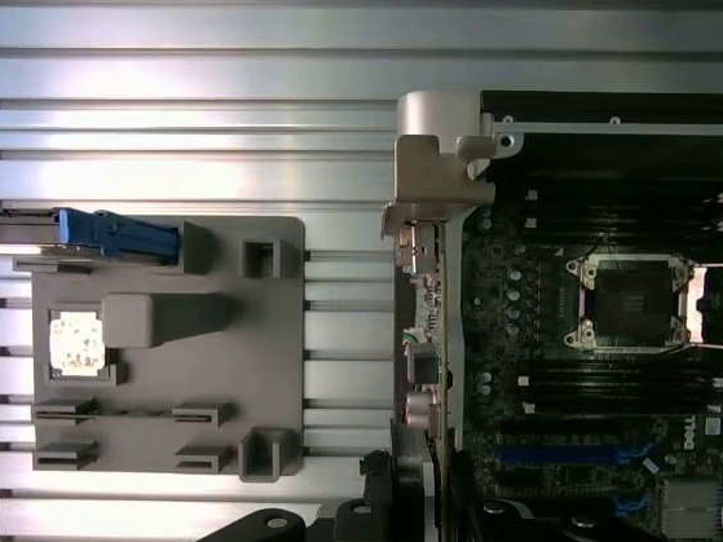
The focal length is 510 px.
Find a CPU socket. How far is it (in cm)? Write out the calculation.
Position in the image: (633, 294)
Endpoints: (578, 303), (686, 303)
Size in the image = 686 − 578 = 108 px
True size ≈ 8.1 cm
Distance from the camera = focal length × true size / size in the image = 510 × 8.1 / 108 = 38.2 cm
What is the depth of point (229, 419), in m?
0.41
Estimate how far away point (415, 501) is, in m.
0.13
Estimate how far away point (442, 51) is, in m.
0.40
